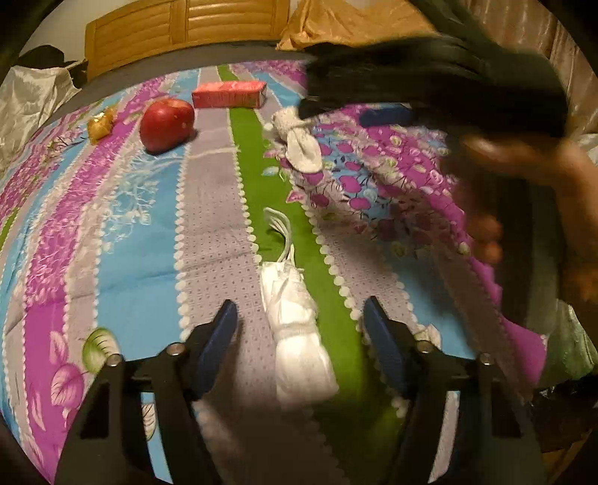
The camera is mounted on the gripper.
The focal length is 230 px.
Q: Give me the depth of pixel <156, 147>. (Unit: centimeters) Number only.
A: 22.3
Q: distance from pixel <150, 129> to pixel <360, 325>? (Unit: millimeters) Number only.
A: 300
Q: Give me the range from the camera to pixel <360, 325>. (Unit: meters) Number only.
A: 0.134
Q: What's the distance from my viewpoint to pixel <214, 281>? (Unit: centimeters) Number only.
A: 14.4
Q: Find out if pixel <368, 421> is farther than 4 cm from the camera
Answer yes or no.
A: yes
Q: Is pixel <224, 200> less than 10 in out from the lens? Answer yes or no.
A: yes
